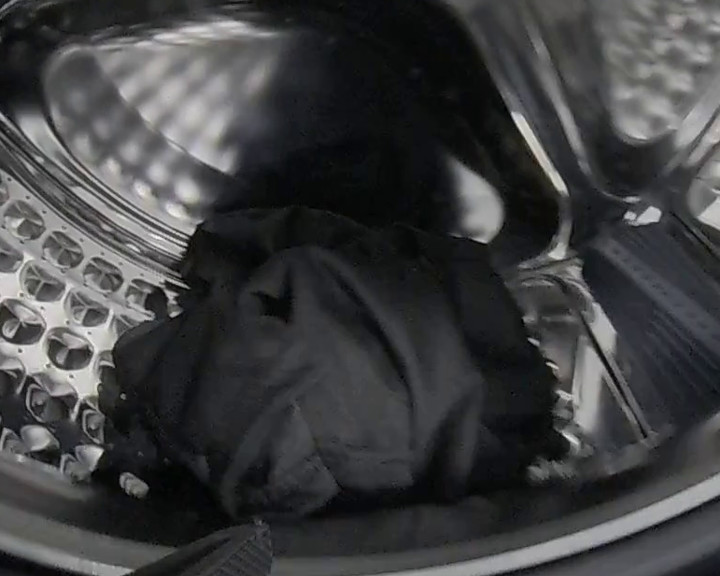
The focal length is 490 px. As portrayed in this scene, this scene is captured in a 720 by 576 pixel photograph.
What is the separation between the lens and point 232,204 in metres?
0.29

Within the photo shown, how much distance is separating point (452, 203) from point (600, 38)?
131mm

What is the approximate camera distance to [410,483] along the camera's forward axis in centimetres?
17.8

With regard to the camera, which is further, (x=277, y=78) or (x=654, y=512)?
(x=277, y=78)

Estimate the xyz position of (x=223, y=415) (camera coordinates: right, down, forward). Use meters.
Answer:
(-0.050, 0.045, 0.173)

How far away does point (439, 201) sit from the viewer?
0.967 feet

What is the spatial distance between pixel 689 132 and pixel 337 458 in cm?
29.6

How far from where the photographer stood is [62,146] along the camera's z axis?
0.833 ft

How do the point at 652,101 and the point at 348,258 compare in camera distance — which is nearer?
the point at 348,258

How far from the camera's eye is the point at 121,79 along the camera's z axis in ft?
0.78

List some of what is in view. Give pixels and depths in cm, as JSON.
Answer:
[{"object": "black garment", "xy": [330, 362], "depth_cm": 17.6}]

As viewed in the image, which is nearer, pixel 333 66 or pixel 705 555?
pixel 705 555

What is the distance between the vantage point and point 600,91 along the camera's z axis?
246mm

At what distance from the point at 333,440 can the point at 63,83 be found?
0.23 meters

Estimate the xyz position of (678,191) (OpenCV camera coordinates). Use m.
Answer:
(0.217, -0.069, 0.284)

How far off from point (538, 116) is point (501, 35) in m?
0.05

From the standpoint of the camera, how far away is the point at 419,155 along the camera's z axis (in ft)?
0.90

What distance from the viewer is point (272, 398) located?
0.17 meters
